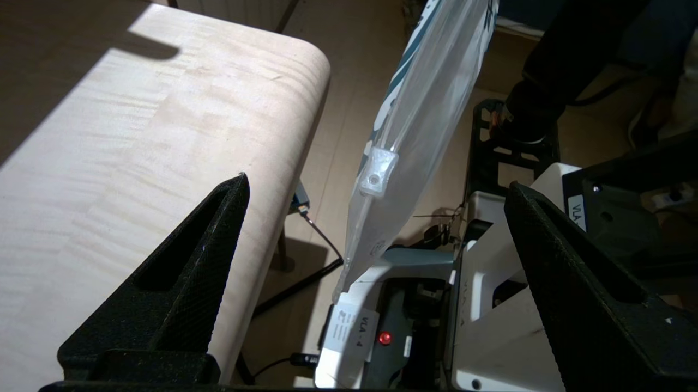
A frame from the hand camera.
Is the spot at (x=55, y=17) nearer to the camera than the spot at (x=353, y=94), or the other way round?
spot at (x=55, y=17)
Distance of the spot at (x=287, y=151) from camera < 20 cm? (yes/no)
no
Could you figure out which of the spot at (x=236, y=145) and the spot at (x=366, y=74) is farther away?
spot at (x=366, y=74)
